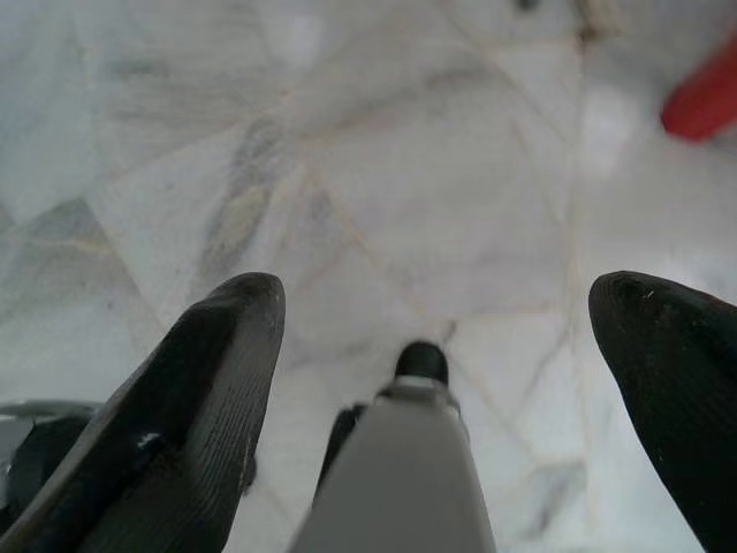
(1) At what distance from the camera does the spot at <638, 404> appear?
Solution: 8.5 cm.
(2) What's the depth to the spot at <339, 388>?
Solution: 64.9 cm.
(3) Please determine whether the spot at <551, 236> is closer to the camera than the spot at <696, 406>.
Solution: No.
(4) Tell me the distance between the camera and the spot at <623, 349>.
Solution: 8.9 cm.
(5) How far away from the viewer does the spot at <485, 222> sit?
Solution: 64.2 cm.
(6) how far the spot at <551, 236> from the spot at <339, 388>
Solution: 35.6 cm.
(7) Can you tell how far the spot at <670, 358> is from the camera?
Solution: 7.4 cm.
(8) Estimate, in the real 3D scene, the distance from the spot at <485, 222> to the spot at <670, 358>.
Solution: 58.5 cm.
